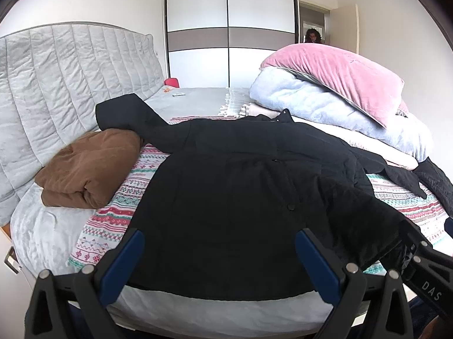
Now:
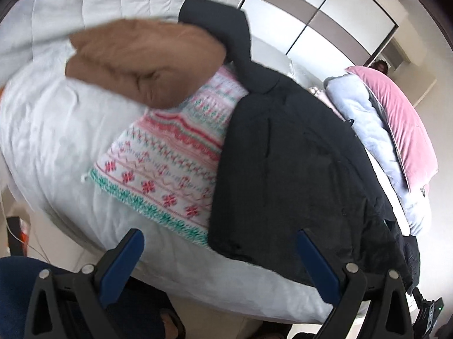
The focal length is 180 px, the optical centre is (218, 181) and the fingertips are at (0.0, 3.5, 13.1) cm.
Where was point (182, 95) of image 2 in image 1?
[111, 191]
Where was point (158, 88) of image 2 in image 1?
[92, 195]
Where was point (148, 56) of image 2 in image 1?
[77, 177]
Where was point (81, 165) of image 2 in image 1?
[65, 258]
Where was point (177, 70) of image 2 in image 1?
[92, 179]
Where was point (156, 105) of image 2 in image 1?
[99, 206]
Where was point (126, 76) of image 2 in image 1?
[75, 194]
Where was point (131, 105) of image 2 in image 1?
[86, 212]
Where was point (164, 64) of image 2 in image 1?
[85, 179]
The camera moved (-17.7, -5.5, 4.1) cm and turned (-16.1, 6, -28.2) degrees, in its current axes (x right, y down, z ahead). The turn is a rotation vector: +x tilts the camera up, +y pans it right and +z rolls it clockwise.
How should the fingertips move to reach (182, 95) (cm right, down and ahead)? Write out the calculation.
Same point in image 1: (111, 191)
Lens distortion: too large to triangulate
Depth ≈ 24.6 cm
Right of the camera ≈ -5.4 cm
Down from the camera ≈ -13.0 cm
From the fingertips = (right, down, depth) − fingertips = (-5.4, -13.0, 24.6) − (0.0, 3.5, 13.1) = (-5.4, -16.5, 11.5) cm
Would the fingertips close on that exact spot? no
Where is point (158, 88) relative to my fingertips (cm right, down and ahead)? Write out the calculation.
Same point in image 1: (92, 195)
Lens distortion: too large to triangulate
Depth ≈ 22.7 cm
Right of the camera ≈ -8.8 cm
Down from the camera ≈ -13.7 cm
From the fingertips = (right, down, depth) − fingertips = (-8.8, -13.7, 22.7) − (0.0, 3.5, 13.1) = (-8.8, -17.2, 9.6) cm
Would the fingertips close on that exact spot? no
